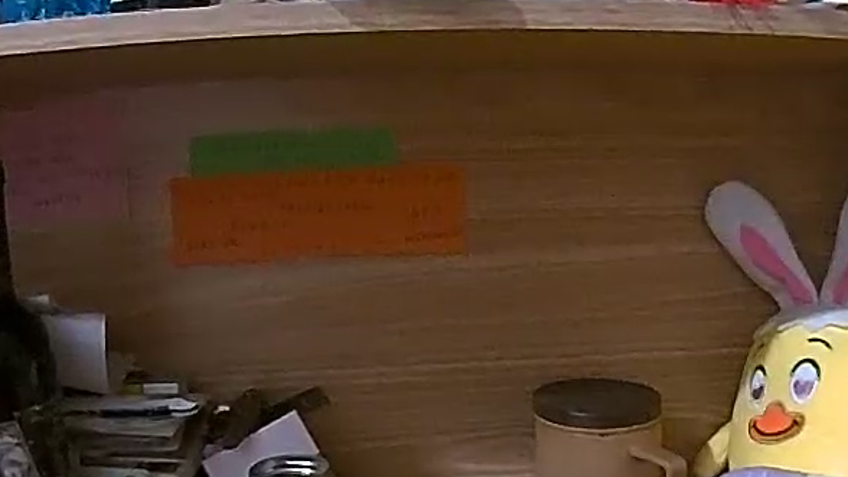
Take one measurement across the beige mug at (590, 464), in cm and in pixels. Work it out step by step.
True size: about 10.2 cm
Endpoints: (535, 466), (682, 461)
Size in pixels = sqrt((682 - 535)^2 + (466 - 461)^2) = 147 px
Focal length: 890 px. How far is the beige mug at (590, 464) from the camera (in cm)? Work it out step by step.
Depth = focal length * true size / size in pixels = 890 * 10.2 / 147 = 61.8 cm
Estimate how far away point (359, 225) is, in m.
0.610
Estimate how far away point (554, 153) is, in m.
0.624
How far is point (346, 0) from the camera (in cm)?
36.4
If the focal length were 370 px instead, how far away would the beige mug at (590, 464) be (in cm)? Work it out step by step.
Depth = focal length * true size / size in pixels = 370 * 10.2 / 147 = 25.7 cm
